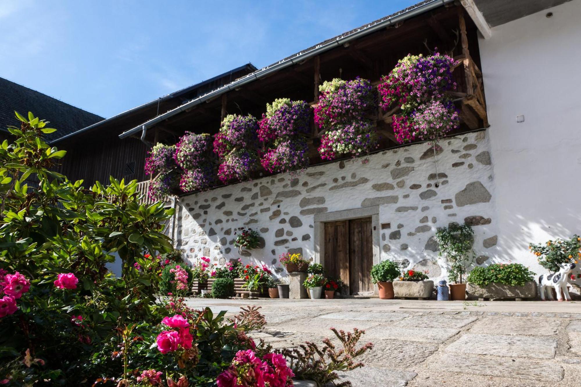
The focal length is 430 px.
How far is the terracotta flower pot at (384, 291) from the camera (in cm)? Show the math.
Edge pixels: (385, 282), (385, 299)
True size: about 25.5 cm
Apparent size = 299 - 282 = 17 px
Depth = focal length * true size / apparent size = 430 * 25.5 / 17 = 645.0 cm
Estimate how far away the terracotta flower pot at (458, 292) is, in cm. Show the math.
Edge pixels: (457, 283), (457, 300)
True size: about 23.0 cm
Apparent size = 300 - 283 = 17 px
Depth = focal length * true size / apparent size = 430 * 23.0 / 17 = 581.8 cm
